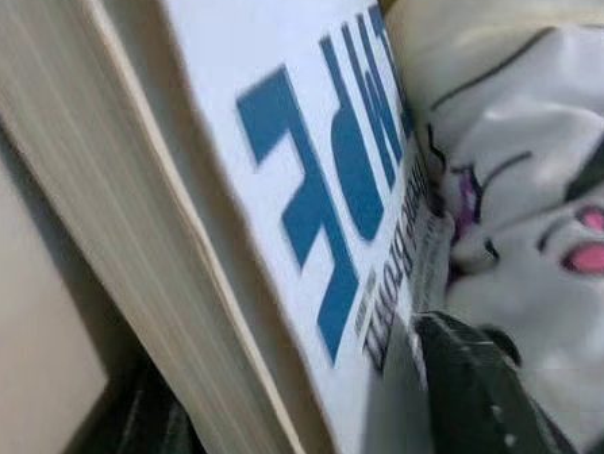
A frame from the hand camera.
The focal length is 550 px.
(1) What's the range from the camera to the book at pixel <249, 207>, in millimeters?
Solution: 68
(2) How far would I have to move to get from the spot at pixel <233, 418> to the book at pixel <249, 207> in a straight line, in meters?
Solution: 0.030
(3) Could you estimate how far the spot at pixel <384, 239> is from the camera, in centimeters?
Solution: 11.5
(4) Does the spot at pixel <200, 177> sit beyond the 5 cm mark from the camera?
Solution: yes
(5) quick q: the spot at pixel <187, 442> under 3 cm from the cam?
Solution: no
